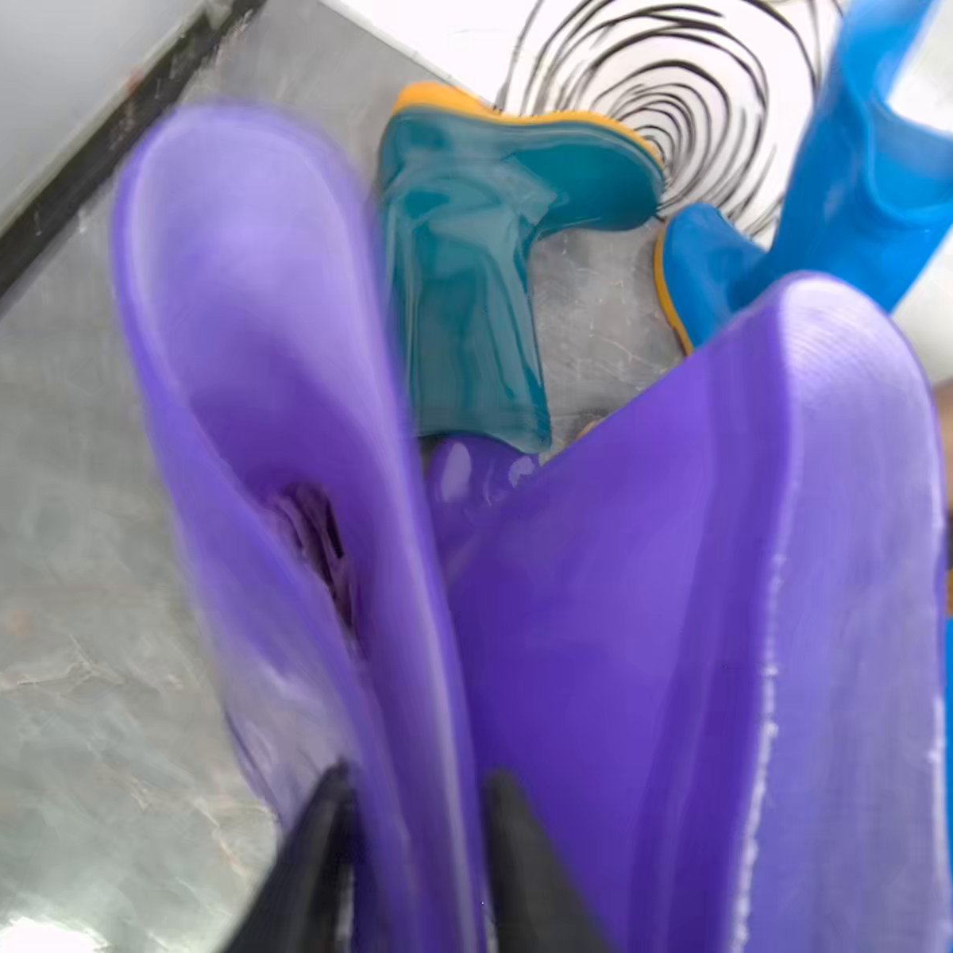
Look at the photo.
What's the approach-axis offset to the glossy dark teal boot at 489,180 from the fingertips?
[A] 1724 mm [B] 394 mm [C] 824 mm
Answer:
B
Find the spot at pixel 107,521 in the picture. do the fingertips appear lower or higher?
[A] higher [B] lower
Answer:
B
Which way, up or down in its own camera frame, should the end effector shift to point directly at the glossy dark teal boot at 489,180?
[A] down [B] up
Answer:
B
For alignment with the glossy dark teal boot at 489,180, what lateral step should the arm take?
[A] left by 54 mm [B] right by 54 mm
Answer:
B
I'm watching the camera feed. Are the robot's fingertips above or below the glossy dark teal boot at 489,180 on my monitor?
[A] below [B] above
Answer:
A
